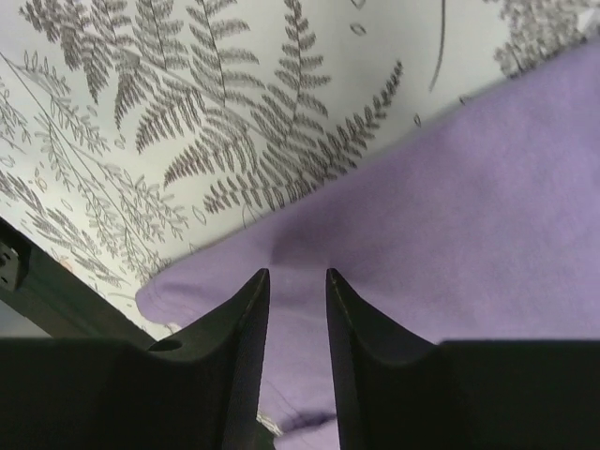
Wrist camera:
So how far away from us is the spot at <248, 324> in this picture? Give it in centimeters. It's about 9.3 centimeters away.
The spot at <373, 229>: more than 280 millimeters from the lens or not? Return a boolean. false
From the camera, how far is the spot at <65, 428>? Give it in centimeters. Its depth is about 2.9 centimeters.
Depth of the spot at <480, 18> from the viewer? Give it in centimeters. It's about 9.1 centimeters away.
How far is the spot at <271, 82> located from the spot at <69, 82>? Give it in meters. Roughly 0.093 meters in a straight line.
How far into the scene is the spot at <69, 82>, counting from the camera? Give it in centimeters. About 15.1 centimeters from the camera.
